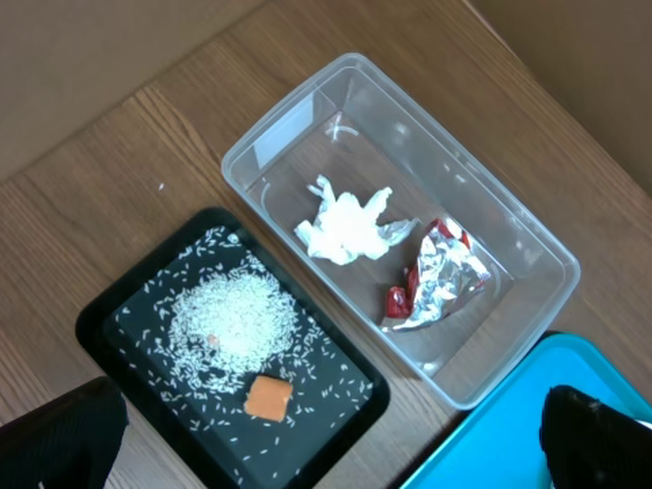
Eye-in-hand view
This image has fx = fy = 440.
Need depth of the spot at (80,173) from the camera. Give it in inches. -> 19.1
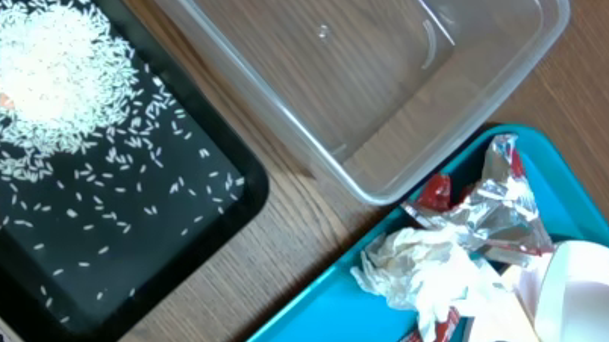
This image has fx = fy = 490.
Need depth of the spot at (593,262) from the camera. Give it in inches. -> 16.6
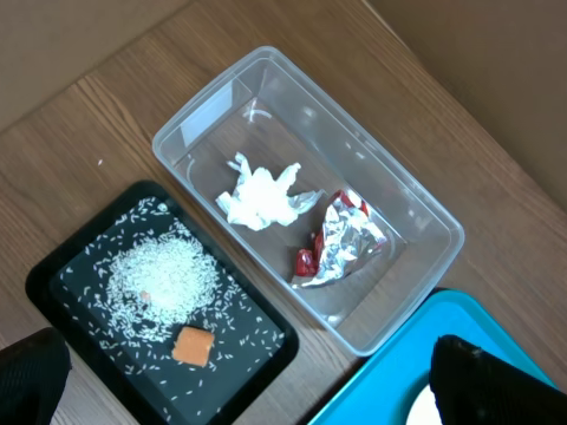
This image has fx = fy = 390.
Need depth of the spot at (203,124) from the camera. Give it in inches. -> 18.1
